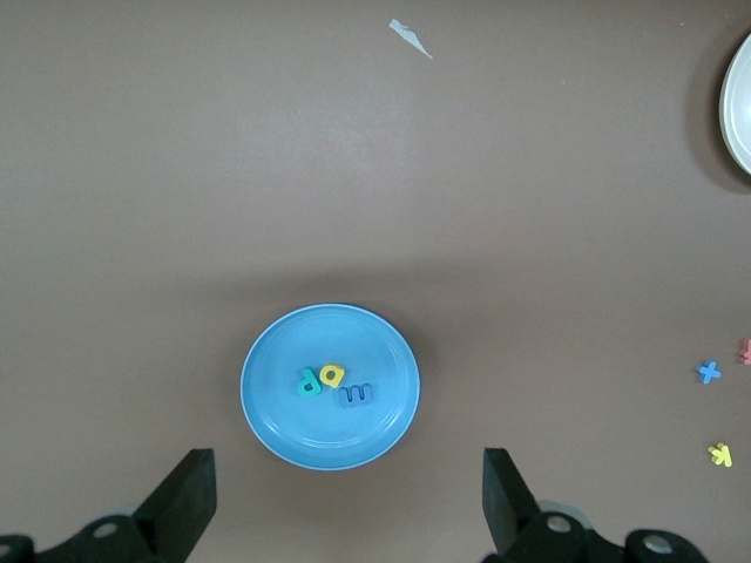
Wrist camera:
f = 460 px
From the image, the width of the blue plate at pixel (332, 428) is estimated at 197 millimeters.
From the lens, the blue plate at pixel (332, 428) is about 532 millimeters away.
